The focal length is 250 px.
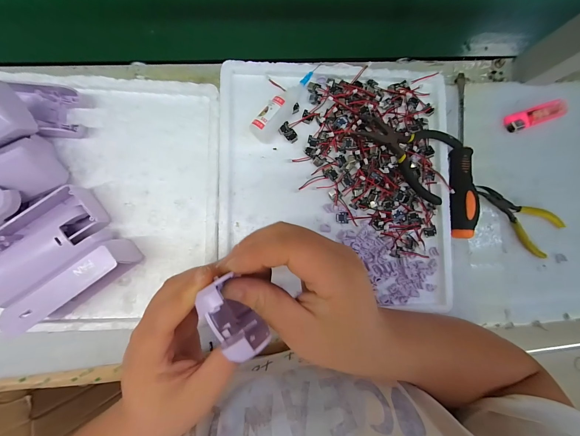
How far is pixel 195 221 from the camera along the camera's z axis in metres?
0.263

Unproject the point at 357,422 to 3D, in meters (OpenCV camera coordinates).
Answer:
(0.043, 0.130, 0.161)

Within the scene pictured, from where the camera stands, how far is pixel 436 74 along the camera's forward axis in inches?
11.45

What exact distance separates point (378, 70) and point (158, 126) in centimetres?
25.0

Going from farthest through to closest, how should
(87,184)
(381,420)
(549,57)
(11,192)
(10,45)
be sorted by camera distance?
(10,45) → (549,57) → (87,184) → (11,192) → (381,420)

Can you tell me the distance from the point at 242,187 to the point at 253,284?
0.472 feet

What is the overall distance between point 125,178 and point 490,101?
44.4 cm

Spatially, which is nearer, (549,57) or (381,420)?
(381,420)

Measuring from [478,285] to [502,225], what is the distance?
7.9 cm

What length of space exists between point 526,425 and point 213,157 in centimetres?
34.1

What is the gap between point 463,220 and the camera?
278 millimetres

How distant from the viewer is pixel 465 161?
0.952 feet

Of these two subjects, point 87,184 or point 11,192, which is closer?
point 11,192

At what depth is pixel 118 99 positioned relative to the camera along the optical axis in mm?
266

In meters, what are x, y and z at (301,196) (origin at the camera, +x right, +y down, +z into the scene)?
(0.012, -0.024, 0.276)

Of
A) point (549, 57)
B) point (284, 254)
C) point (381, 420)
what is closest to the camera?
point (284, 254)

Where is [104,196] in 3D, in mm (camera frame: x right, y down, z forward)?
(-191, -22, 261)

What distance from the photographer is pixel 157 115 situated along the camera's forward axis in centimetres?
27.1

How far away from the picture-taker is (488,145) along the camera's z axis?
0.322 meters

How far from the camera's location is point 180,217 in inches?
10.45

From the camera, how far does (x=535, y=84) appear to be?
0.313 m

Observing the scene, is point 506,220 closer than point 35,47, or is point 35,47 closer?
point 506,220

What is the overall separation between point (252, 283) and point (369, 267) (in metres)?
0.164
